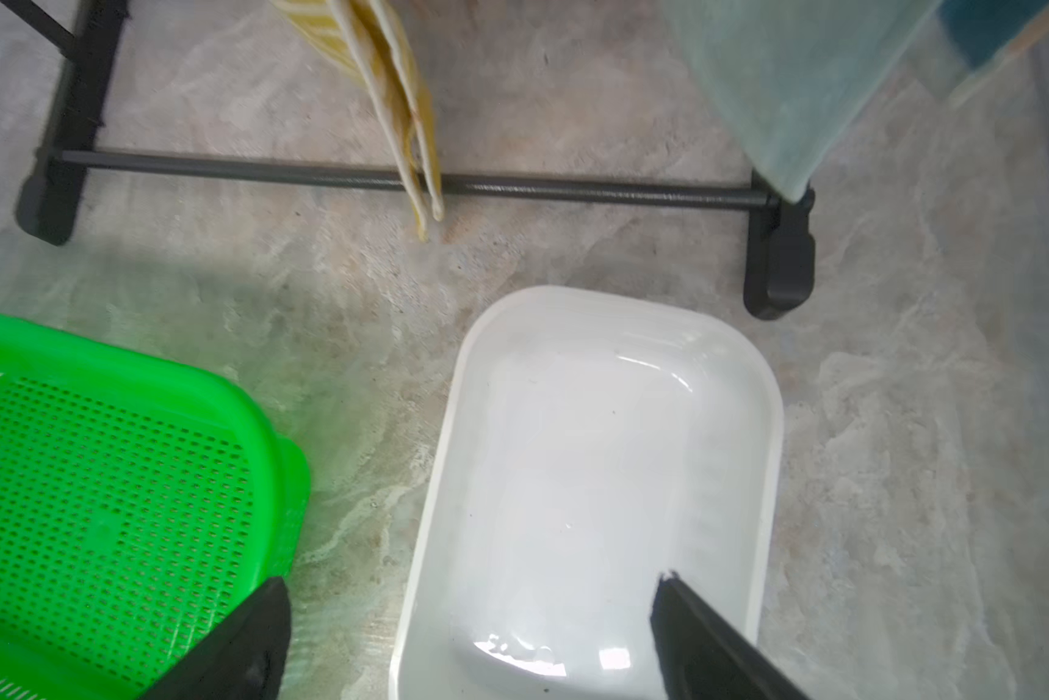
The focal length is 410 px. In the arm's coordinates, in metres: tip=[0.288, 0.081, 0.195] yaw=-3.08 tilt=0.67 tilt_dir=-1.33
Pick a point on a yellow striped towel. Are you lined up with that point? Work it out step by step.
Yellow striped towel: at (354, 32)
Where the gripper would land if lowered vertically: (522, 505)
Error right in the picture ~ -0.051 m
Error up in the picture ~ 0.170 m
Picture right, in the arm's axes = (cos(yaw), sin(yaw)) = (cos(-3.08), sin(-3.08)) = (-0.998, -0.062)
Picture up, in the arm's axes = (-sin(yaw), cos(yaw)) = (0.062, -0.998)
Move = error right * picture right + error up * picture up = -0.051 * (-0.998, -0.062) + 0.170 * (0.062, -0.998) = (0.061, -0.166) m
New position = tip + move = (0.288, 0.081) + (0.061, -0.166) = (0.349, -0.085) m
Distance to move = sqrt(0.061**2 + (-0.166)**2) = 0.177 m
Lined up (within 0.02 m)? 0.177 >= 0.02, so no
